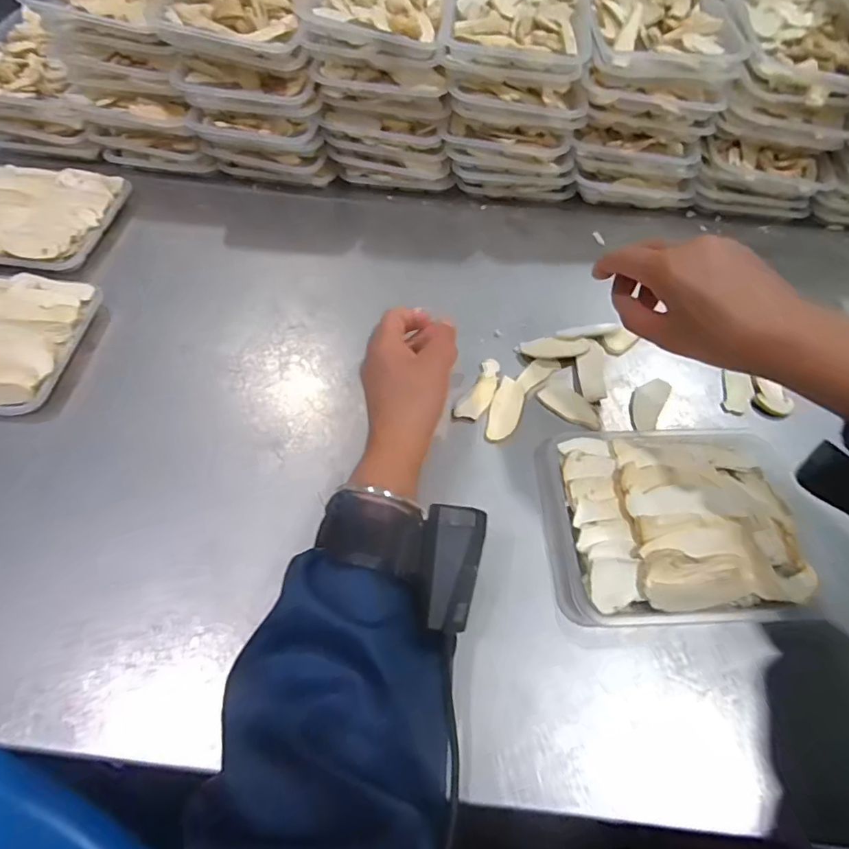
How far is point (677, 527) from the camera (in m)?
0.350
